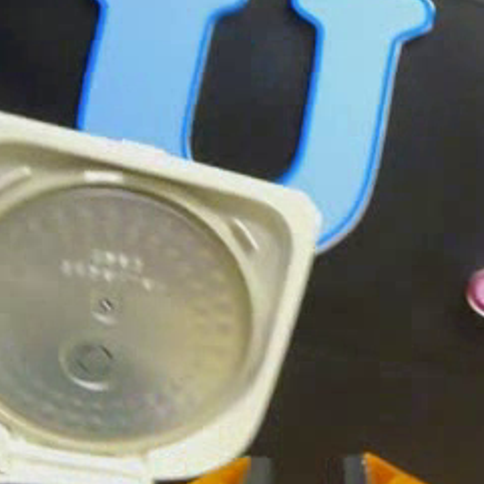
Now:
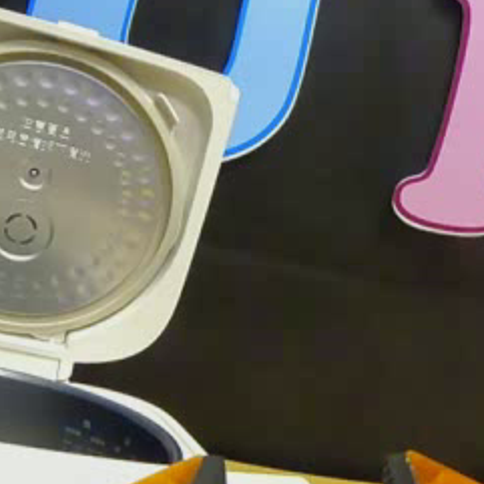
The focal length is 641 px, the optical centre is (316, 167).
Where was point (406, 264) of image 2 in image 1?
out of view
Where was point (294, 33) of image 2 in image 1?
[365, 124]
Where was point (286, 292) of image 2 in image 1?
[361, 384]
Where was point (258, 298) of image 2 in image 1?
[332, 390]
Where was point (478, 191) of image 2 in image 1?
out of view
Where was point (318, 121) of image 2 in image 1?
[395, 216]
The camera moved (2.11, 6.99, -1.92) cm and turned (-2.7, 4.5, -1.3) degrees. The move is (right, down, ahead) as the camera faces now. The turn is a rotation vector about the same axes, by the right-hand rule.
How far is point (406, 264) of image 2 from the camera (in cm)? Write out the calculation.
In image 1: out of view, so can't triangulate
Estimated depth ≈ 61.2 cm
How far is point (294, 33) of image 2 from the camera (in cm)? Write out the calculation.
In image 1: (365, 124)
Lens distortion: too large to triangulate
Estimated depth ≈ 59.0 cm
